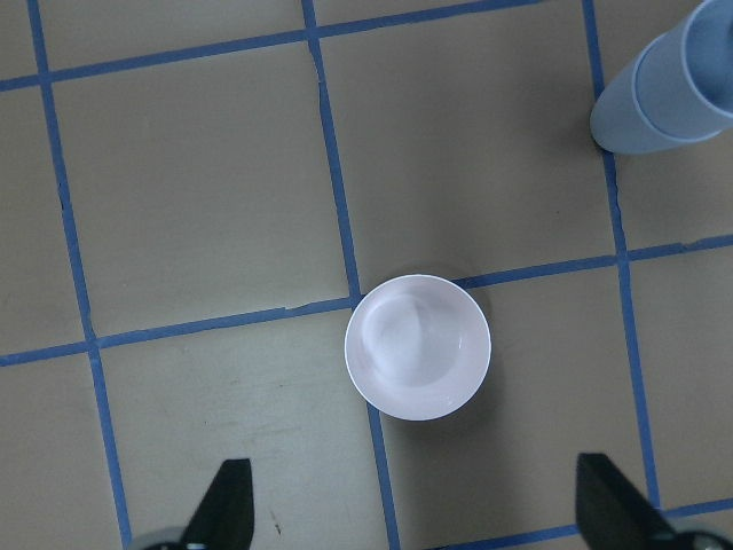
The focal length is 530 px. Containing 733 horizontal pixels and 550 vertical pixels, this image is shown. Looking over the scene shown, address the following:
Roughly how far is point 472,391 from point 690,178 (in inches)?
10.66

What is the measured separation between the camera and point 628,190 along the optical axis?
1.539 ft

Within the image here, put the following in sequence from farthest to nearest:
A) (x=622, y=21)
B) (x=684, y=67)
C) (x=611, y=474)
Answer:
(x=622, y=21) > (x=684, y=67) > (x=611, y=474)

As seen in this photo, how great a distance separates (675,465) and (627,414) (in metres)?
0.066

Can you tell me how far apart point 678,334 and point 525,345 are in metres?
0.138

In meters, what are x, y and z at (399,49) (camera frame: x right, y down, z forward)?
(0.026, -0.198, 0.464)

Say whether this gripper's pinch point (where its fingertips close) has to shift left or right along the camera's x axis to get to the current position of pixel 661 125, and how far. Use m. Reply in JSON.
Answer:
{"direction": "right", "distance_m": 0.186}

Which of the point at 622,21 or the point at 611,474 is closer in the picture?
the point at 611,474

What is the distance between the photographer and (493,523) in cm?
48.1

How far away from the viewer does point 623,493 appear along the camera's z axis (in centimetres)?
12.2

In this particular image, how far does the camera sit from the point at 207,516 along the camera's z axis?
0.380ft

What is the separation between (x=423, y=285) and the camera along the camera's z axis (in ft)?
1.476

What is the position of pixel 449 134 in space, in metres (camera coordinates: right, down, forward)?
(0.070, -0.125, 0.467)

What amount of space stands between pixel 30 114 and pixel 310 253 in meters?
0.275

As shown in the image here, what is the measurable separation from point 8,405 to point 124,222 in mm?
195

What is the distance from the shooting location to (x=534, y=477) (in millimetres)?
480

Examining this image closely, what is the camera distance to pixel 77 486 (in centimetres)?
47.9

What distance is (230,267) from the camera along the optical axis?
1.546 feet

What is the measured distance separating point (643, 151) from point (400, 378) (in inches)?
10.80

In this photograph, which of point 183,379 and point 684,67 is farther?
point 183,379

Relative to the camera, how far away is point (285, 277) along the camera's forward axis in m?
0.472

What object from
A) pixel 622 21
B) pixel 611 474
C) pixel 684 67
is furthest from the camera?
pixel 622 21

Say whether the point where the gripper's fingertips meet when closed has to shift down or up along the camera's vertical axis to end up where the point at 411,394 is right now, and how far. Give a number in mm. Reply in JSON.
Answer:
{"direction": "down", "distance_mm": 46}

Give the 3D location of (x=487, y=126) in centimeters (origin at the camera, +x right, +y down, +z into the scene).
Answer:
(10.3, -13.2, 46.7)

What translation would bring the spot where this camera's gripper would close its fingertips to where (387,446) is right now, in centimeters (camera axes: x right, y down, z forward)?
(0.4, 9.5, 31.8)

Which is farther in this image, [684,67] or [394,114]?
[394,114]

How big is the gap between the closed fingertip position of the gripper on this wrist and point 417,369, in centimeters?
31.6
